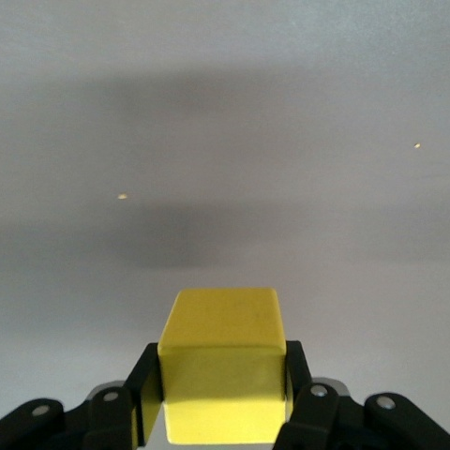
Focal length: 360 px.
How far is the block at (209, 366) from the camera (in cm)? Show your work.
Physical size ≈ 4.6 cm
Opposite edges: (161, 366), (284, 366)
Size in the image = 284 − 161 = 123 px
Depth = focal length × physical size ÷ size in the image = 360 × 4.6 ÷ 123 = 13.5 cm
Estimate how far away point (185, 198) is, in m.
0.313
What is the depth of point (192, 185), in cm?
30.7
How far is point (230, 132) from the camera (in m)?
0.284
